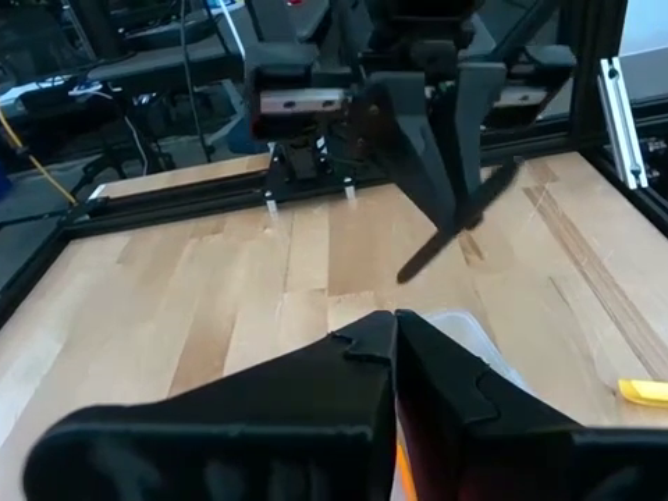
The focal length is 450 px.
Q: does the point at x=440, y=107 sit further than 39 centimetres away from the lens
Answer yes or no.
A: no
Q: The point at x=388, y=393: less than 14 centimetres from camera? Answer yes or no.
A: yes
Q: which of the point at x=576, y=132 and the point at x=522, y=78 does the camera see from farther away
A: the point at x=576, y=132
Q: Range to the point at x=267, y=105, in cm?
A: approx. 22.6 centimetres
